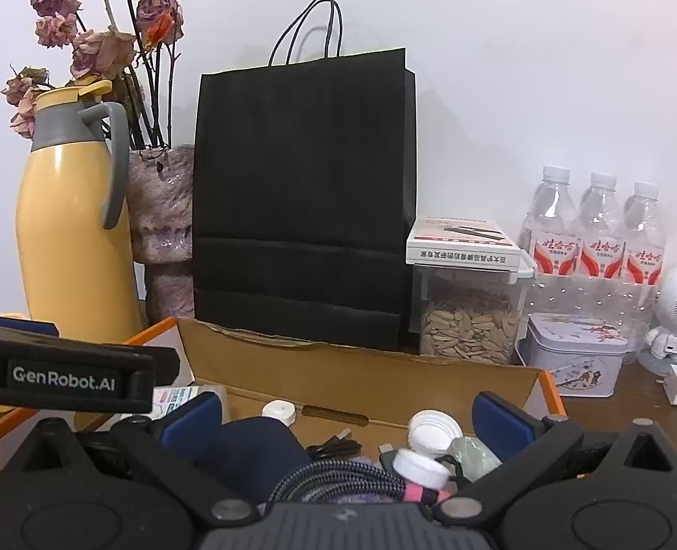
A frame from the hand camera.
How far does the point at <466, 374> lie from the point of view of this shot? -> 272mm
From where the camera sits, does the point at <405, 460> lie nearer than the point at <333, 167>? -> yes
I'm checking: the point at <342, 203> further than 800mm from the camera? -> no
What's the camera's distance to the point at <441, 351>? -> 380mm
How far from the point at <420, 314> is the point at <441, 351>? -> 43mm
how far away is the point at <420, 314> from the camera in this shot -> 385mm
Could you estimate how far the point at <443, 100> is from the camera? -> 429mm
